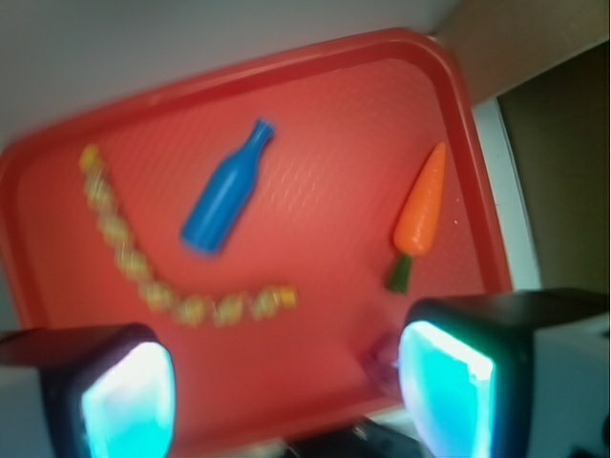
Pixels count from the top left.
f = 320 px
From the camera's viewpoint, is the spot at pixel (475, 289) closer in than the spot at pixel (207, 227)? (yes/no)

No

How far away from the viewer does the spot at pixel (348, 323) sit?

~264 mm

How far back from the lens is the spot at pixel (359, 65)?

~261 mm

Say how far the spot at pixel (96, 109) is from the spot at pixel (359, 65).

~221 mm

